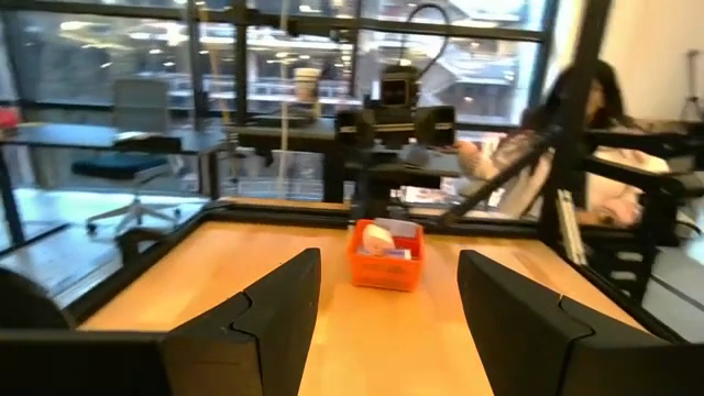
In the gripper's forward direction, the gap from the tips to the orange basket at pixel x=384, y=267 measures 35.4 cm.
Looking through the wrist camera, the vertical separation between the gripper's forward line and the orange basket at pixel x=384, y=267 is 21.0 cm down.
